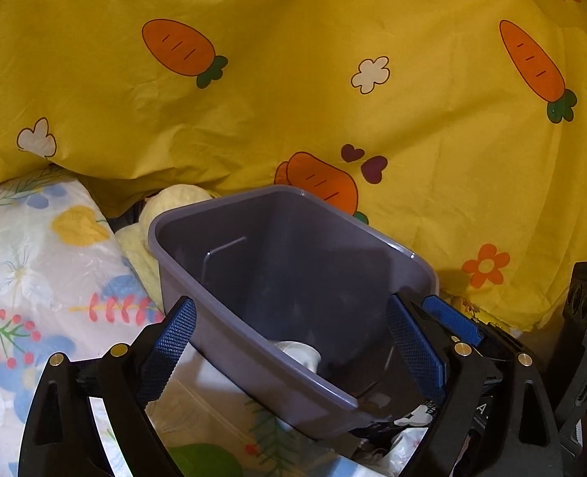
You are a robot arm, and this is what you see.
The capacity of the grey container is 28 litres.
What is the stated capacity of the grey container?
The stated capacity of the grey container is 28 litres.
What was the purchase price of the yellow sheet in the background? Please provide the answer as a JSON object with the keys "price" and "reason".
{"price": null, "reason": "The price cannot be determined from the photograph."}
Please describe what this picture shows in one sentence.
A tilted dark grey bin holding a white object rests on a floral-patterned cloth in front of a yellow sheet printed with carrots, with black gripper fingers visible in the foreground.
What is the depth value of the spot at pixel 178,408? In centimetres, please.
about 14.0 centimeters
What's the spatial distance between the spot at pixel 220,59 and the bin at pixel 295,257? In centimetres, please.
about 34.9 centimeters
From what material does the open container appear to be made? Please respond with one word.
Plastic
